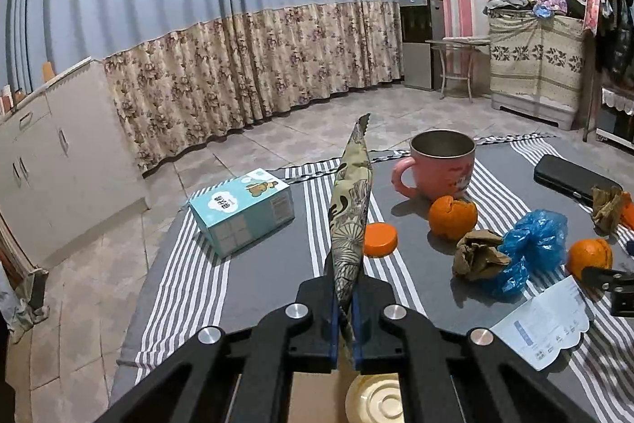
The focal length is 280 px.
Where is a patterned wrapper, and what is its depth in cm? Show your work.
Pixel: (352, 218)
Edges: (328, 224), (364, 229)
Size in the image = √((364 − 328)² + (229 − 224)²) = 36 px
Physical size ≈ 1.4 cm
Distance from the camera = focal length × physical size ÷ size in the image = 280 × 1.4 ÷ 36 = 10.9 cm
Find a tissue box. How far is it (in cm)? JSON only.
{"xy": [243, 209], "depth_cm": 27.8}
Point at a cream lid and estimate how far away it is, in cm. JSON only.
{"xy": [377, 412], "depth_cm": 12.7}
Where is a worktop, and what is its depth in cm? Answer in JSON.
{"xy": [273, 263], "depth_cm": 26.9}
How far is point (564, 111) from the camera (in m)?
1.530
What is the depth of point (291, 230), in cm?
31.3
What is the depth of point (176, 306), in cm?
21.8
